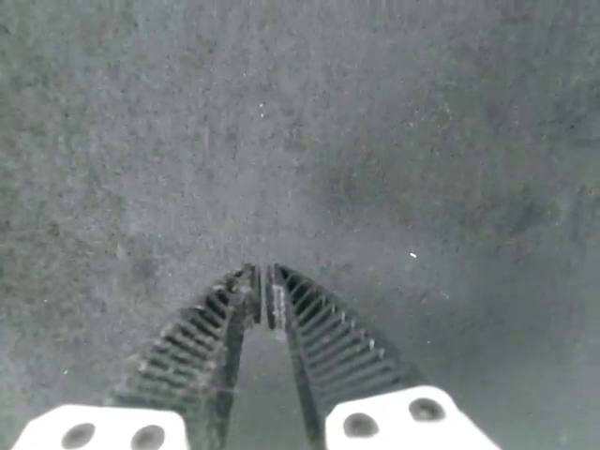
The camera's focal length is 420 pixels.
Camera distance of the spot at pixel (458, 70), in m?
around 0.147 m
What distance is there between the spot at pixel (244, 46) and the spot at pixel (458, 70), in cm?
around 7.3 cm
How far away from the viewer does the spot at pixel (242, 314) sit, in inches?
around 4.4 in
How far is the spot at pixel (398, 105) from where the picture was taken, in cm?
around 14.8 cm
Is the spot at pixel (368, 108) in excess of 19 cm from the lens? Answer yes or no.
no
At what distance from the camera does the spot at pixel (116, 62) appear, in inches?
around 5.4 in
